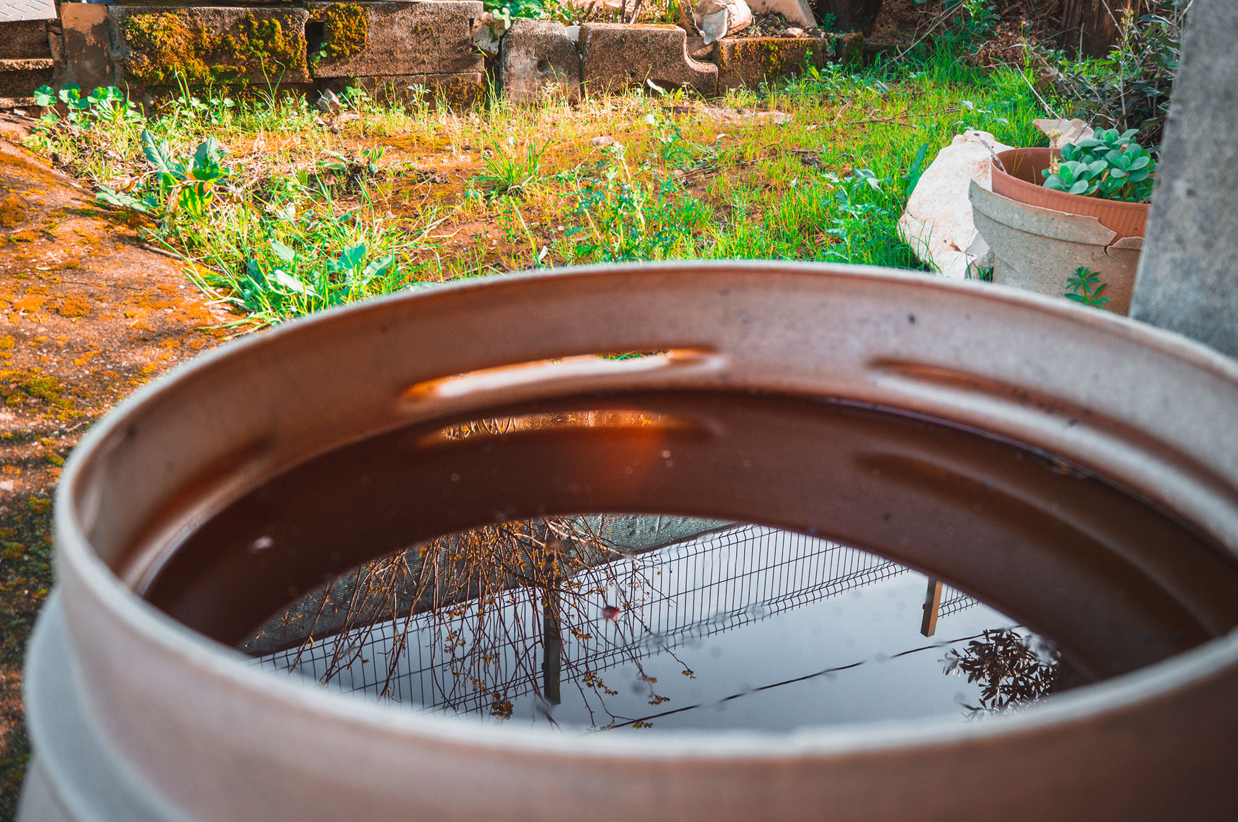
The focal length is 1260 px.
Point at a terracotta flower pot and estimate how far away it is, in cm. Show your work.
Position in the image: (1059, 200)
Edge pixels: (994, 164), (1143, 228)
Span in the image = √((1143 − 994)² + (228 − 164)²) = 162 px
Real span ≈ 24.0 cm
Distance from the camera = focal length × real span ÷ span in the image = 1260 × 24.0 ÷ 162 = 186.7 cm
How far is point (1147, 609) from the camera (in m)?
1.134
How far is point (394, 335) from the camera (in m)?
1.222
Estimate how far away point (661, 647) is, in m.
1.126
